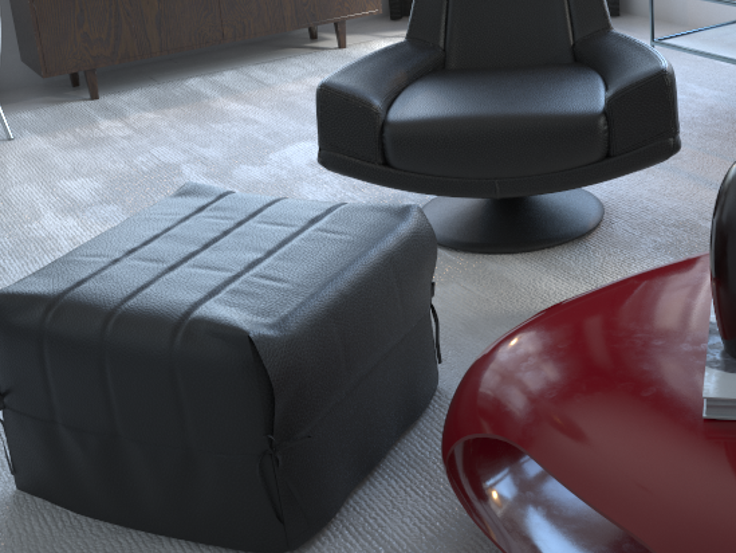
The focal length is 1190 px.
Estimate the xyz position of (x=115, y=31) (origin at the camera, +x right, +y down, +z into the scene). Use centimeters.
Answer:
(-94, -91, 442)

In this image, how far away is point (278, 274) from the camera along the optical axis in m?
1.90

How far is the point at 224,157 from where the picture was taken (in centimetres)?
367

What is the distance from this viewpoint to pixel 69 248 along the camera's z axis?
10.2 feet

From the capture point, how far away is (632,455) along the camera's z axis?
1.48m

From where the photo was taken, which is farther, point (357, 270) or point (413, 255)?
point (413, 255)

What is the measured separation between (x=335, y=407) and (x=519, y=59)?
148cm

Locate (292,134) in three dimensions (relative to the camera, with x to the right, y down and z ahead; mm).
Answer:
(-242, -455, 3828)

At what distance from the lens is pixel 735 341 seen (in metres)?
1.54

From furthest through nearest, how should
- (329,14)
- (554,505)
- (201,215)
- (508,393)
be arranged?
(329,14) > (201,215) > (554,505) > (508,393)

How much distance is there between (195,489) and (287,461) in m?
0.16

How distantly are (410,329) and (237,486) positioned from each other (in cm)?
44

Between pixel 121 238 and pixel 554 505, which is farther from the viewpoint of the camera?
pixel 121 238

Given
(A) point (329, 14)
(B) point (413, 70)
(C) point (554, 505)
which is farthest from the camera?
(A) point (329, 14)

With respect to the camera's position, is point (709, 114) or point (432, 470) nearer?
point (432, 470)

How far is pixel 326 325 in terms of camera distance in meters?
1.83

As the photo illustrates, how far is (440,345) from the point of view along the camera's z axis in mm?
2410

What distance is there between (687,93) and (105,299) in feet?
8.30

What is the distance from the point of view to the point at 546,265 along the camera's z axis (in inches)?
107

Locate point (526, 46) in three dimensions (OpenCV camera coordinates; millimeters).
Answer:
(414, -601, 3057)

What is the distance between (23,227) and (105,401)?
1.55m

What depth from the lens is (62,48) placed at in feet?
14.3

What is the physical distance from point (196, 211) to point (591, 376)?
0.87 meters
